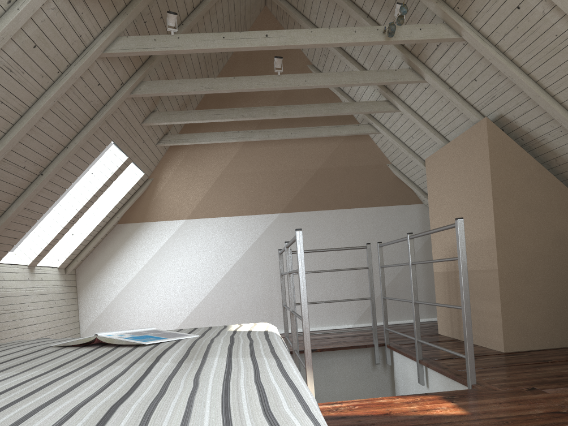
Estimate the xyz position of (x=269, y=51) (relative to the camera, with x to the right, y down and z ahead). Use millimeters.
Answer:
(-132, -1416, 4622)

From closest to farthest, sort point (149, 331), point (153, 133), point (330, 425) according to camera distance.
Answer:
point (149, 331)
point (330, 425)
point (153, 133)

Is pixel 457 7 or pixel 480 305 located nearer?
pixel 457 7

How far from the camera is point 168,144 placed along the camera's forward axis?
4610 mm

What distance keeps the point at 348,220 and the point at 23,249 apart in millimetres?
3159

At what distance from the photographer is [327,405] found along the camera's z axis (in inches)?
85.0

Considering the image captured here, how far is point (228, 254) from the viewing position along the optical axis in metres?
5.32

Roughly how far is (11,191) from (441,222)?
316cm

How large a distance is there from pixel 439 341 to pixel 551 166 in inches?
58.8

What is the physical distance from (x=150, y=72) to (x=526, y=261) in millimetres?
2812

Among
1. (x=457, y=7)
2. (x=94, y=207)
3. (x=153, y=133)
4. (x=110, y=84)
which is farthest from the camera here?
(x=94, y=207)

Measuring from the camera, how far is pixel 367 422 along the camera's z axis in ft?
6.14

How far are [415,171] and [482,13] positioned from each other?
232cm

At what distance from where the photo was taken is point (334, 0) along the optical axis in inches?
144

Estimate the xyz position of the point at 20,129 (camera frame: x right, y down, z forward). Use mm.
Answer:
(-1366, -426, 2663)

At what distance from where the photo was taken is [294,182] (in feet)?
17.3

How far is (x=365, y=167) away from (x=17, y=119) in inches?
134

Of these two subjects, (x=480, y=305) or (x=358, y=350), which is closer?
(x=480, y=305)

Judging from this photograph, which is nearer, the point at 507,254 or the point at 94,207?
the point at 507,254

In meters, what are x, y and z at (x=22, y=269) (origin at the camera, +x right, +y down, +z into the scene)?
(-2.11, 0.45, 4.00)

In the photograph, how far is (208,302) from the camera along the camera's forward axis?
5240 mm

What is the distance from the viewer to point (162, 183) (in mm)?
5120

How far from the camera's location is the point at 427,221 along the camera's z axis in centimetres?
551
